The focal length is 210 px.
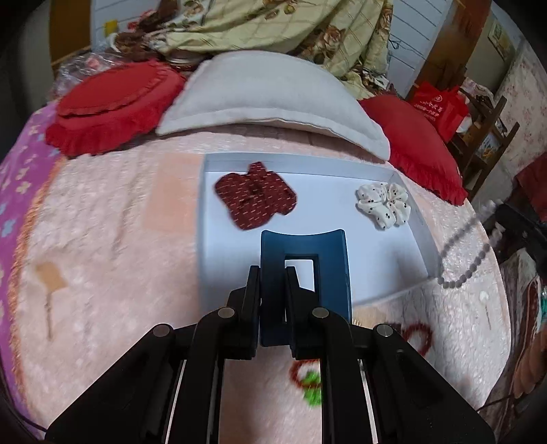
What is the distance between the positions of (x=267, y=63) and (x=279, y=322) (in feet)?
1.340

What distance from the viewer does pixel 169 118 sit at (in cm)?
28.2

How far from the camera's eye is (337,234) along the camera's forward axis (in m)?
0.114

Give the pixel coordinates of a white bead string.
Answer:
[460, 254]

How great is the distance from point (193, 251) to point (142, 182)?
127 mm

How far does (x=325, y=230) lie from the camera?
0.860 feet

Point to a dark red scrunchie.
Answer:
[255, 195]

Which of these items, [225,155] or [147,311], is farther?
[225,155]

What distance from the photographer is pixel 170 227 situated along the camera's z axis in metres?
0.219

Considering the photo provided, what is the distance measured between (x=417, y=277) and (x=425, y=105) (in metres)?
1.124

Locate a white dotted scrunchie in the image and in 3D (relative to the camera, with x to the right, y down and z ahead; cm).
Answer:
(385, 203), at (17.1, -3.0, 28.2)

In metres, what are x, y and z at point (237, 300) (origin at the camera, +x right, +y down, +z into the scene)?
(-0.015, 0.036, 0.092)

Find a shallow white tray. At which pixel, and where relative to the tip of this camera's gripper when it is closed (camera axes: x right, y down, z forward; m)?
[415, 236], offset (0.245, -0.014, 0.163)

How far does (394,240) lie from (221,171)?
274 millimetres

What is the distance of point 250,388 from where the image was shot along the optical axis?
0.495 ft

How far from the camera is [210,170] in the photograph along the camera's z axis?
273mm

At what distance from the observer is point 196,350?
0.188 feet

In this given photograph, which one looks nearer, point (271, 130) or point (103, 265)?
point (103, 265)

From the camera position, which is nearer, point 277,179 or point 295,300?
point 295,300

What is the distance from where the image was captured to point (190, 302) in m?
0.184

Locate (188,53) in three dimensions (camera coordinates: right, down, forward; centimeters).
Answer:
(-26.3, -55.0, 47.4)
